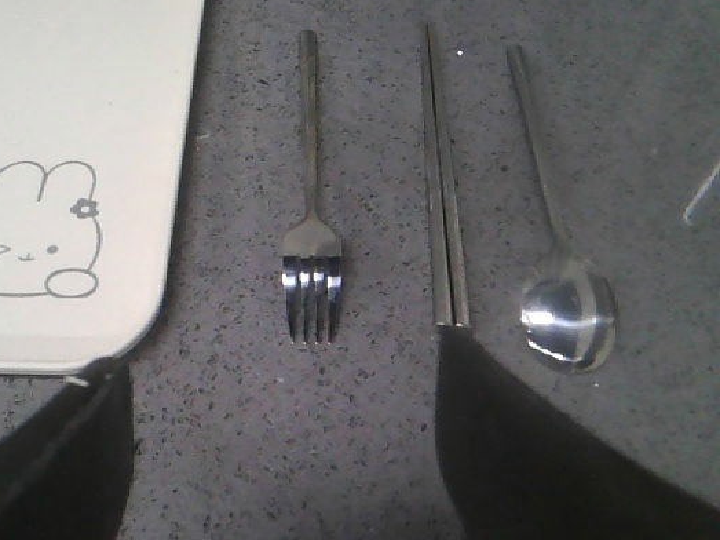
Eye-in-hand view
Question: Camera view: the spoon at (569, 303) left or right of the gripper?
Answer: right

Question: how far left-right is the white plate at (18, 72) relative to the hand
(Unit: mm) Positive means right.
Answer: -136

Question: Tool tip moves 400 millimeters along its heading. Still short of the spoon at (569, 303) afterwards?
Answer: No

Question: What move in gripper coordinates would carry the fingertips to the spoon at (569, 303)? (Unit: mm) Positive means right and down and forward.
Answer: (113, 57, 145)

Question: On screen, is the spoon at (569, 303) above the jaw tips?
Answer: Yes

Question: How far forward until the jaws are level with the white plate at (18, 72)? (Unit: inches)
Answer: 10

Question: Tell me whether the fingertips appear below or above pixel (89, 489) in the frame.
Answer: Above

